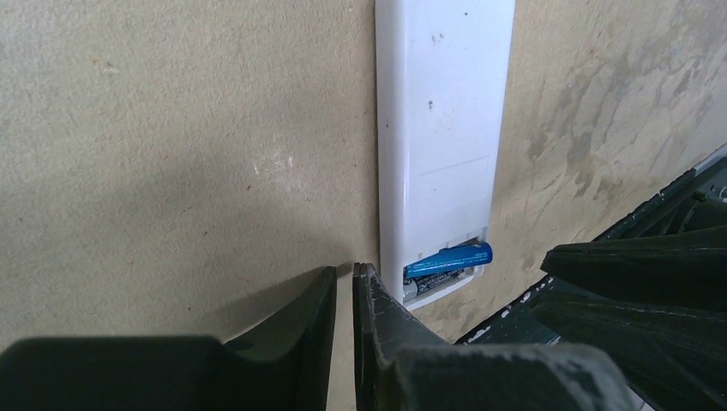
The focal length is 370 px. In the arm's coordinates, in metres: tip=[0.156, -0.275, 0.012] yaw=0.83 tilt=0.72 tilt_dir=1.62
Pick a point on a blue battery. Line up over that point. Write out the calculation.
Blue battery: at (450, 258)
Spot straight below the gripper: (342, 263)
Gap right in the picture ≈ 0.043 m
Gap up in the picture ≈ -0.001 m
Picture right, in the arm's axes = (cos(yaw), sin(yaw)) = (cos(0.83), sin(0.83)) = (0.675, 0.738)
Picture up, in the arm's axes = (-sin(yaw), cos(yaw)) = (-0.738, 0.675)
Move = gap right × picture right + gap up × picture up = 0.043 × (0.675, 0.738) + (-0.001) × (-0.738, 0.675) = (0.030, 0.031) m
New position = tip + move = (0.156, -0.275) + (0.030, 0.031) = (0.186, -0.244) m
Distance to move = √(0.030² + 0.031²) = 0.043 m
Lined up to begin with (within 0.02 m)? 0.043 ≥ 0.02, so no
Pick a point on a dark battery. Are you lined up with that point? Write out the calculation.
Dark battery: at (431, 276)
Spot straight below the gripper: (342, 263)
Gap right in the picture ≈ 0.039 m
Gap up in the picture ≈ -0.013 m
Picture right, in the arm's axes = (cos(yaw), sin(yaw)) = (cos(0.83), sin(0.83)) = (0.675, 0.738)
Picture up, in the arm's axes = (-sin(yaw), cos(yaw)) = (-0.738, 0.675)
Move = gap right × picture right + gap up × picture up = 0.039 × (0.675, 0.738) + (-0.013) × (-0.738, 0.675) = (0.036, 0.020) m
New position = tip + move = (0.156, -0.275) + (0.036, 0.020) = (0.192, -0.255) m
Distance to move = √(0.036² + 0.020²) = 0.041 m
Lined up (within 0.02 m)? 0.041 ≥ 0.02, so no
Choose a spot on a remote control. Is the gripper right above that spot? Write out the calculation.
Remote control: at (441, 128)
Spot straight below the gripper: (342, 263)
Gap right in the picture ≈ 0.029 m
Gap up in the picture ≈ 0.055 m
Picture right, in the arm's axes = (cos(yaw), sin(yaw)) = (cos(0.83), sin(0.83)) = (0.675, 0.738)
Picture up, in the arm's axes = (-sin(yaw), cos(yaw)) = (-0.738, 0.675)
Move = gap right × picture right + gap up × picture up = 0.029 × (0.675, 0.738) + 0.055 × (-0.738, 0.675) = (-0.021, 0.059) m
New position = tip + move = (0.156, -0.275) + (-0.021, 0.059) = (0.135, -0.216) m
Distance to move = √((-0.021)² + 0.059²) = 0.063 m
Lined up (within 0.02 m)? 0.063 ≥ 0.02, so no
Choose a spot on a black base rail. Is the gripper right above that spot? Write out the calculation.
Black base rail: at (669, 192)
Spot straight below the gripper: (342, 263)
Gap right in the picture ≈ 0.339 m
Gap up in the picture ≈ -0.023 m (as if seen from straight overhead; perspective puts the point's pixel above the landing spot)
Picture right, in the arm's axes = (cos(yaw), sin(yaw)) = (cos(0.83), sin(0.83)) = (0.675, 0.738)
Picture up, in the arm's axes = (-sin(yaw), cos(yaw)) = (-0.738, 0.675)
Move = gap right × picture right + gap up × picture up = 0.339 × (0.675, 0.738) + (-0.023) × (-0.738, 0.675) = (0.246, 0.235) m
New position = tip + move = (0.156, -0.275) + (0.246, 0.235) = (0.402, -0.040) m
Distance to move = √(0.246² + 0.235²) = 0.340 m
Lined up (within 0.02 m)? 0.340 ≥ 0.02, so no
